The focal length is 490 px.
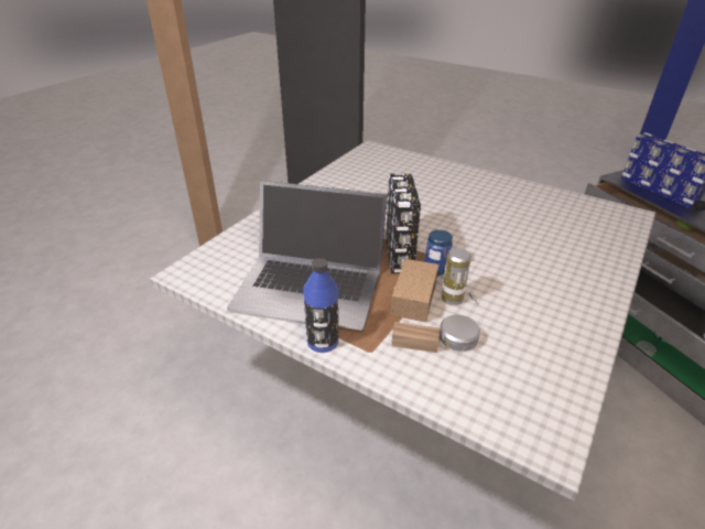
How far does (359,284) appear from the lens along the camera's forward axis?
120.5 cm

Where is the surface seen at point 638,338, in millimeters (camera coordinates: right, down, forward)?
(1143, 297, 1973)

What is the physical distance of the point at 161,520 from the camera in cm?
139.8

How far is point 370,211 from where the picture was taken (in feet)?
3.964

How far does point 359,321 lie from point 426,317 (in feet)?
0.497

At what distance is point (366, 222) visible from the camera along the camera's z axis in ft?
3.998

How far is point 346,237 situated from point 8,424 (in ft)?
4.430

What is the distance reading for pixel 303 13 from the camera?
6.578 ft

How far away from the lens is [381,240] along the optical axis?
1225mm

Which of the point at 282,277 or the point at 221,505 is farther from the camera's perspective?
the point at 221,505

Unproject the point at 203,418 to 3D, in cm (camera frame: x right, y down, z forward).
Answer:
(-50.7, 52.2, 167.5)

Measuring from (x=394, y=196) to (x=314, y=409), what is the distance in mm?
881

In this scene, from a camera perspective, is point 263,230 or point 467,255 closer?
point 467,255

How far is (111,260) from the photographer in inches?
94.53

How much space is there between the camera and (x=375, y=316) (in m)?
1.132

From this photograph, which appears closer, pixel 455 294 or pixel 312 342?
pixel 312 342

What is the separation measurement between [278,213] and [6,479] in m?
1.186
